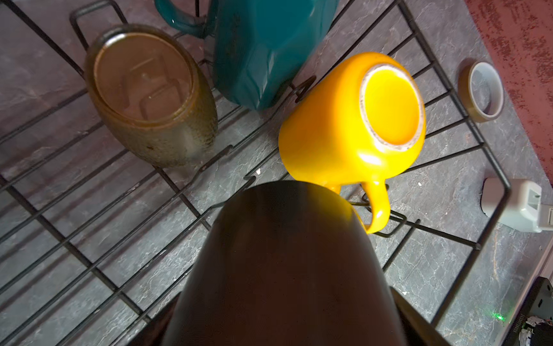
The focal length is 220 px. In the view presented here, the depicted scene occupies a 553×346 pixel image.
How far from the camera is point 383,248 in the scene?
0.899ft

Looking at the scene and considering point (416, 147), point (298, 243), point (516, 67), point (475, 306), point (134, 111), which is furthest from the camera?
point (516, 67)

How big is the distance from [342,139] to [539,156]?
61.7cm

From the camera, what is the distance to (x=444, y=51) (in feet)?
1.10

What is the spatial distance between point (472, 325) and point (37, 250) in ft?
1.73

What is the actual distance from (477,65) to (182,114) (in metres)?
0.45

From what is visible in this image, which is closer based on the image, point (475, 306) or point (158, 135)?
point (158, 135)

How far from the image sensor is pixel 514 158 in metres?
0.37

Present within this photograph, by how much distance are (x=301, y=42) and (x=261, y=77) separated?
0.119 feet

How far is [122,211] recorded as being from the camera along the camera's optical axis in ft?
0.64

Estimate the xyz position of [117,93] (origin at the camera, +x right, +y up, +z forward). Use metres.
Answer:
(-0.076, 0.036, 0.107)

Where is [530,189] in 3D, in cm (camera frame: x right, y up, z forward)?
(37.1, -2.3, 29.9)

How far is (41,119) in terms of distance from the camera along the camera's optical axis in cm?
18.4

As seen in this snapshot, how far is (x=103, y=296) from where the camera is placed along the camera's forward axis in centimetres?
18.6

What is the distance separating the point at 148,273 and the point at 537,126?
2.326ft

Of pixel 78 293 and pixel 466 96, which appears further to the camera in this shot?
pixel 466 96

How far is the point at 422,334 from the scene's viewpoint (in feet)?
0.21

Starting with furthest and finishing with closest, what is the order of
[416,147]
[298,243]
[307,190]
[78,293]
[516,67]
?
1. [516,67]
2. [78,293]
3. [416,147]
4. [307,190]
5. [298,243]

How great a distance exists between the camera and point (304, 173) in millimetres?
178

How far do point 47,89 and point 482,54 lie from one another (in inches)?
23.02

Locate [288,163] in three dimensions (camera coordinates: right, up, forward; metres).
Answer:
(0.012, 0.007, 0.192)

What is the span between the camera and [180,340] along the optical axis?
5.3 centimetres

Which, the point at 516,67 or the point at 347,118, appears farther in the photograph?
the point at 516,67
